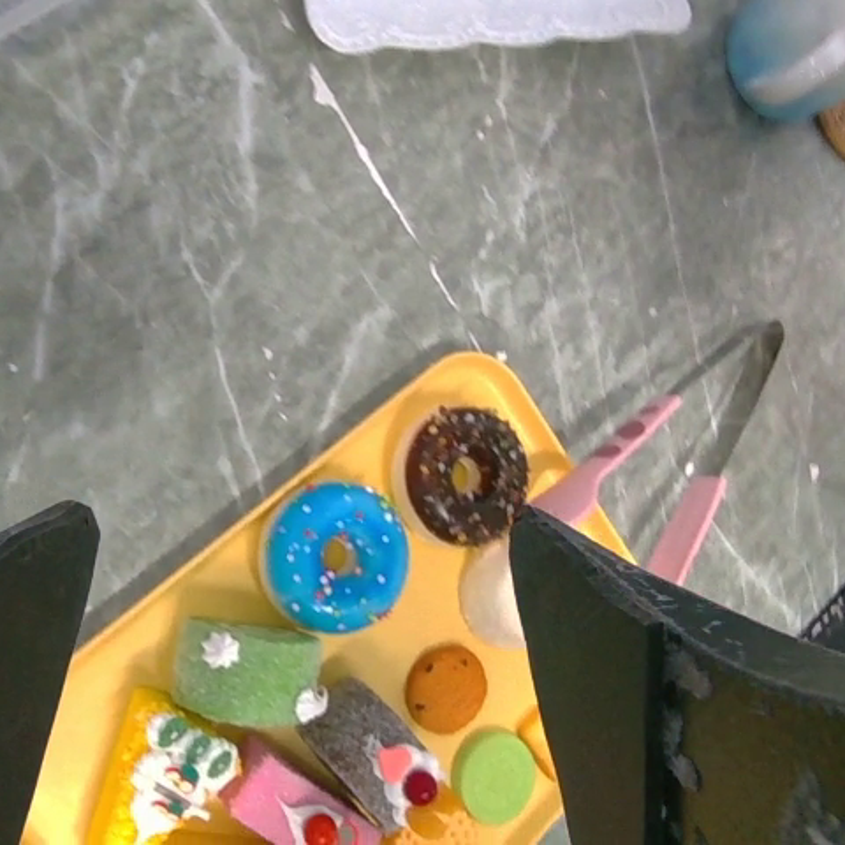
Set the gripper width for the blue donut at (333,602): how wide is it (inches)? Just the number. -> 2.6
